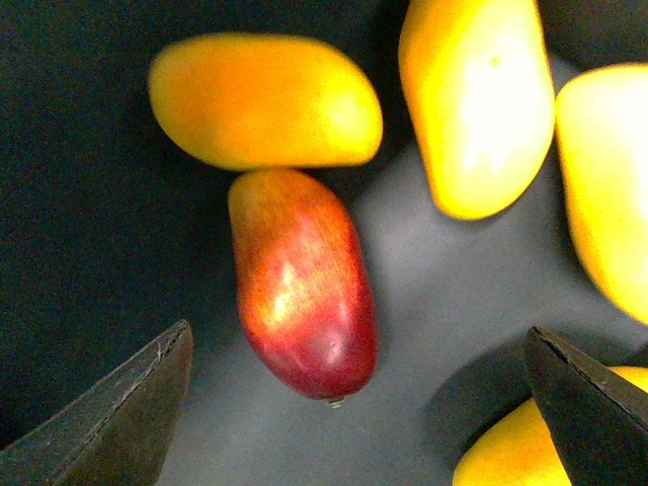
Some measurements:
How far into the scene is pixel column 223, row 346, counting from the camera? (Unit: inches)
9
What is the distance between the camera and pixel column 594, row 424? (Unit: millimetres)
78
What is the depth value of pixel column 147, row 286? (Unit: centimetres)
24
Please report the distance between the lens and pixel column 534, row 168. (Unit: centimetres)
17
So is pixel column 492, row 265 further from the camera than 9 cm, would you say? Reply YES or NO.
YES
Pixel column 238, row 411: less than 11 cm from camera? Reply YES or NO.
NO
